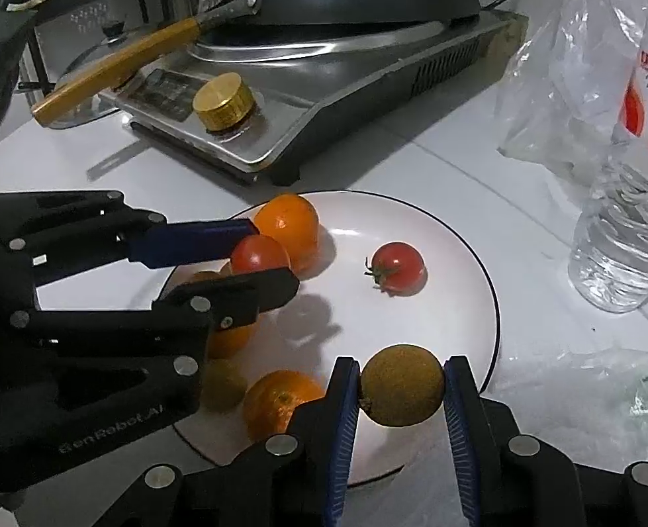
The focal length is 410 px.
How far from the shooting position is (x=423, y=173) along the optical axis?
12.38 inches

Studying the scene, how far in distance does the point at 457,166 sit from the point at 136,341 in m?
0.284

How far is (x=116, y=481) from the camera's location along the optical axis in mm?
175

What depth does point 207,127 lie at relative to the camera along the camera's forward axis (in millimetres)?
258

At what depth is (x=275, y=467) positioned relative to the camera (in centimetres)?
7.5

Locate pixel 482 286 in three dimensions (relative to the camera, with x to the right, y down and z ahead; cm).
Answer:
(8.0, 1.2, 19.5)

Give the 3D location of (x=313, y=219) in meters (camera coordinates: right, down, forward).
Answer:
(-0.006, -0.024, 0.223)

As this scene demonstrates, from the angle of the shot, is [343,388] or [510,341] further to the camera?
[510,341]

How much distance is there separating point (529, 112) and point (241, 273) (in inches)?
10.32

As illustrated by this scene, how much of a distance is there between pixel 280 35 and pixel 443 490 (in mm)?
362

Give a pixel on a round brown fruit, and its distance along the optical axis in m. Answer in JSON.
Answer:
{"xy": [403, 386], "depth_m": 0.108}

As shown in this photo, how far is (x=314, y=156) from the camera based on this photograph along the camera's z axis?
0.332 meters

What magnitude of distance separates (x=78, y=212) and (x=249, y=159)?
0.379 ft

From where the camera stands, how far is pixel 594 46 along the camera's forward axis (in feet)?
0.661

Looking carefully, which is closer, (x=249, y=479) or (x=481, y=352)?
(x=249, y=479)

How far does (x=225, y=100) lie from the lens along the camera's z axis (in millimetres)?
239

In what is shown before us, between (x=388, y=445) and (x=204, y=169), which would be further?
(x=204, y=169)

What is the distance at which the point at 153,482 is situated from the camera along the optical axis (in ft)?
0.230
